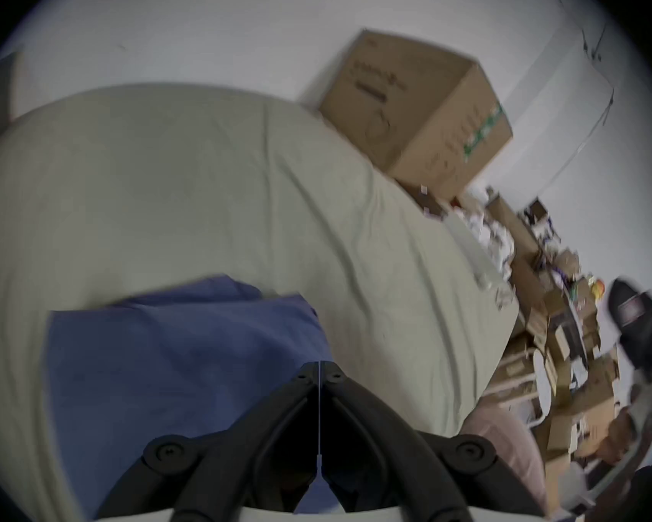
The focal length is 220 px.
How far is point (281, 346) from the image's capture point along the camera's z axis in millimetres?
167

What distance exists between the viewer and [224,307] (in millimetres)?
166

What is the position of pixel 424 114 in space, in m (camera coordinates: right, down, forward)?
(0.284, -0.423, 0.499)

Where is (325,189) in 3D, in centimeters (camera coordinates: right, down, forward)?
(-0.1, -12.4, 36.7)

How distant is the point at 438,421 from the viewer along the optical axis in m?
0.20

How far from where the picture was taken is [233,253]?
20.3 centimetres

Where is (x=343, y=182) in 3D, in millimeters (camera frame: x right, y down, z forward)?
(35, -157, 420)

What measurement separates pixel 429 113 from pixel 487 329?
22.90 inches

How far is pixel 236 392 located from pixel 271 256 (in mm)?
137

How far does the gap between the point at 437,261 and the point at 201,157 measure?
1.573 ft

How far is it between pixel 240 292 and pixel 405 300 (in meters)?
0.22

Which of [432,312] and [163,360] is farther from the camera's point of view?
[432,312]

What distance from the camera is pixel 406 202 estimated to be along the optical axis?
1.805 ft

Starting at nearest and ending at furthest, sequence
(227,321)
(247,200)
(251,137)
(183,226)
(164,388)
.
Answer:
(164,388) → (227,321) → (183,226) → (247,200) → (251,137)

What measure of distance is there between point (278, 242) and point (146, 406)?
201 mm

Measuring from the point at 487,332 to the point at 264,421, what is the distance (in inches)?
19.95

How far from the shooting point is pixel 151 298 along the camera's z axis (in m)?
0.14

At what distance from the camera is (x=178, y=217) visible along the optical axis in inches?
7.63

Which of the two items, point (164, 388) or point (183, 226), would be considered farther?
point (183, 226)

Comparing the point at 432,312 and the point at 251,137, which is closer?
the point at 432,312

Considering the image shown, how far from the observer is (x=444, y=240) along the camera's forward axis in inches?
21.11

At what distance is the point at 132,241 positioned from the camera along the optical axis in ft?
0.50

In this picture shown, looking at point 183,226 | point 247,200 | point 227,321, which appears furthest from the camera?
point 247,200
